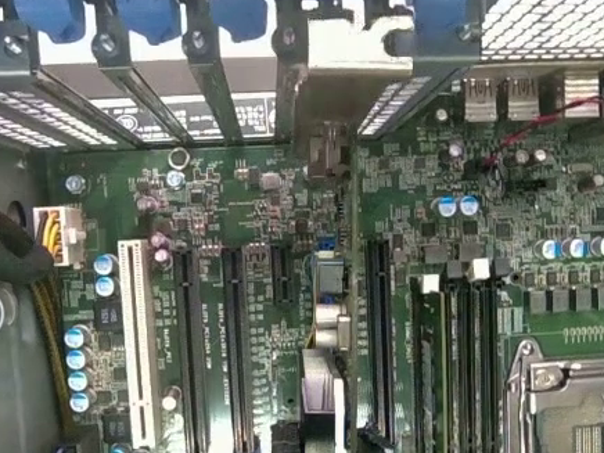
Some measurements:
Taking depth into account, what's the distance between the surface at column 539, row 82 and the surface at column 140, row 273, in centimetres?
around 17.9 cm
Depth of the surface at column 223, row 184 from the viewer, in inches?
around 9.3 in
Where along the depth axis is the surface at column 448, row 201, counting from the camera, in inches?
around 9.1 in
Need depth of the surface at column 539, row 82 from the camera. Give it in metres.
around 0.226 m
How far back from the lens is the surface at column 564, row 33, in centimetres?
around 17.7 cm
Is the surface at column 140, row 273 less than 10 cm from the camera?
no
